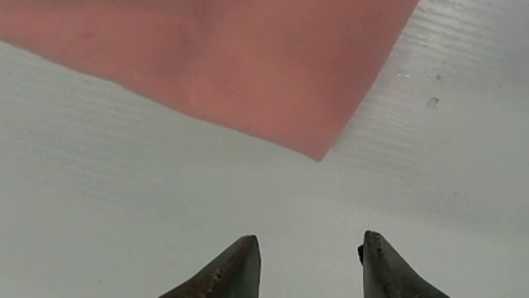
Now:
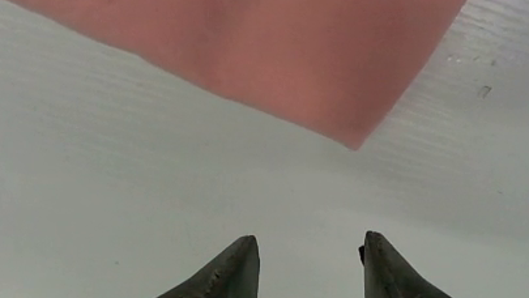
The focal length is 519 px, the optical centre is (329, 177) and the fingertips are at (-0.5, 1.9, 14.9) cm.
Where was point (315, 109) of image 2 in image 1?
[281, 124]
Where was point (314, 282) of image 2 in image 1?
[293, 290]
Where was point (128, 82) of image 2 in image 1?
[106, 108]
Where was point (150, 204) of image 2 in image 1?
[130, 223]
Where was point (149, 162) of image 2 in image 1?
[127, 183]
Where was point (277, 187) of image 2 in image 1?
[250, 200]
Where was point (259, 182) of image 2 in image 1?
[232, 196]
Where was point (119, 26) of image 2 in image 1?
[96, 57]
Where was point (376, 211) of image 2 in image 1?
[345, 217]
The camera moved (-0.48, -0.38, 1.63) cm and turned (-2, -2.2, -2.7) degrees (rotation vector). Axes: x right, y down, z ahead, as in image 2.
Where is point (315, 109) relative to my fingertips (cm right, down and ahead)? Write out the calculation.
In image 1: (281, 124)
Lens distortion: small
Without the rotation = (281, 124) rotated by (2, 2.2, 2.7) degrees = (304, 104)
Disparity in x = 304 - 315 = -11 px
Pixels from centre = 304 - 329 = -25 px
Depth = (focal length * move right - pixels from centre * move ahead) / disparity = (519 * (-0.48) - (-25) * 1.63) / (-11) = (-249.12 - (-40.75)) / (-11) = -208.37 / (-11) = 18.9 cm
Right of the camera = (x - centre x) * depth / focal length = (315 - 329) * 18.9 / 519 = -0.5 cm
Down from the camera = (y - centre y) * depth / focal length = (109 - 177) * 18.9 / 519 = -2.5 cm
From the fingertips = (right, down, depth) - fingertips = (-0.5, -2.5, 18.9) - (-0.5, 1.9, 14.9) = (0.0, -4.4, 4.0) cm
Would closing now pinch that exact spot? no
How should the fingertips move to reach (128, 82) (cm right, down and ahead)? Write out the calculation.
In image 1: (106, 108)
Lens distortion: small
Without the rotation = (106, 108) rotated by (2, 2.2, 2.7) degrees = (132, 81)
Disparity in x = 132 - 128 = 4 px, too small to triangulate
Depth by eye: about 19.1 cm
Right of the camera = (x - centre x) * depth / focal length = (128 - 329) * 19.1 / 519 = -7.4 cm
Down from the camera = (y - centre y) * depth / focal length = (82 - 177) * 19.1 / 519 = -3.5 cm
From the fingertips = (right, down, depth) - fingertips = (-7.4, -3.5, 19.1) - (-0.5, 1.9, 14.9) = (-6.9, -5.4, 4.2) cm
Would closing now pinch that exact spot? no
